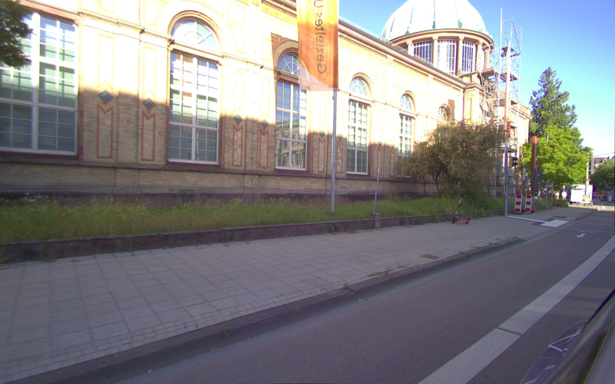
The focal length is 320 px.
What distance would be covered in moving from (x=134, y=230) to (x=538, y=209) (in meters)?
24.0

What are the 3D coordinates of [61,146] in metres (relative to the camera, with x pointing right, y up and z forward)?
(-7.83, 1.29, 10.27)

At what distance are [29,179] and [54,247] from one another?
595 centimetres

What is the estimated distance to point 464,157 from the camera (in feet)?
53.5

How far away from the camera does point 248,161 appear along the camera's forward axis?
14.0 metres

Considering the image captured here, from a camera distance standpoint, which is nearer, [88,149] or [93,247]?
[93,247]

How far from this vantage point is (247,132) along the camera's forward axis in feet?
45.7

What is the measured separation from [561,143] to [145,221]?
3657cm

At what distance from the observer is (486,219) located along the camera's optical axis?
581 inches

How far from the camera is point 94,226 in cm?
597

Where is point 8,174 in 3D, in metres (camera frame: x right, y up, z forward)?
(-8.52, 0.38, 9.18)

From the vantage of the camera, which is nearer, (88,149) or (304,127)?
(88,149)

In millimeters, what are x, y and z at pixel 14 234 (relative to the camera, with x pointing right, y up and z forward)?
(-4849, -736, 5332)

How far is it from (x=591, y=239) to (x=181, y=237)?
487 inches

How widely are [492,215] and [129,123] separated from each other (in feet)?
55.6

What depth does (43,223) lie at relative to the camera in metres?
5.52

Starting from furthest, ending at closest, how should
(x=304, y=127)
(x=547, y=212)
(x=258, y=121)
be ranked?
(x=547, y=212), (x=304, y=127), (x=258, y=121)

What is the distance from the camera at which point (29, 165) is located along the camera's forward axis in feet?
31.1

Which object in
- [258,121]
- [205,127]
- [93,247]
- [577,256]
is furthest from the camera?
[258,121]

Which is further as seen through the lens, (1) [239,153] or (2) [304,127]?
(2) [304,127]

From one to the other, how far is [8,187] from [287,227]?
26.7 ft

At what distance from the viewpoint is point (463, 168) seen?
51.7 ft

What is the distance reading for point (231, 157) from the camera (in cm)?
1361
